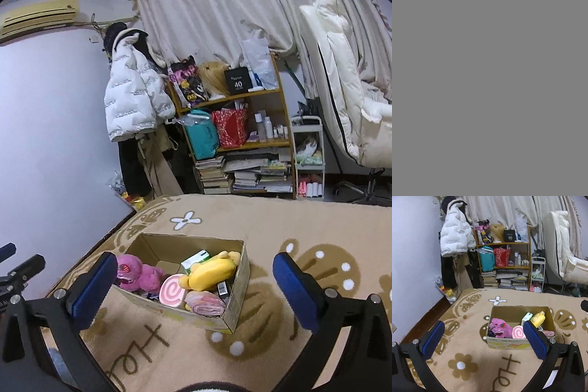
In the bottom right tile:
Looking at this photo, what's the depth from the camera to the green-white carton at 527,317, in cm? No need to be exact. 34 centimeters
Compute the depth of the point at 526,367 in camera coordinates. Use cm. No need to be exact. 24 centimeters
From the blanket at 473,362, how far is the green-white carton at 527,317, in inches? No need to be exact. 11 inches
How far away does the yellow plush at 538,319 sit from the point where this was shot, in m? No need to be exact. 0.30 meters
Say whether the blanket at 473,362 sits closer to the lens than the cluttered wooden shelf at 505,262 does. yes
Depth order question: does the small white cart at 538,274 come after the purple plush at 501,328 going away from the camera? yes
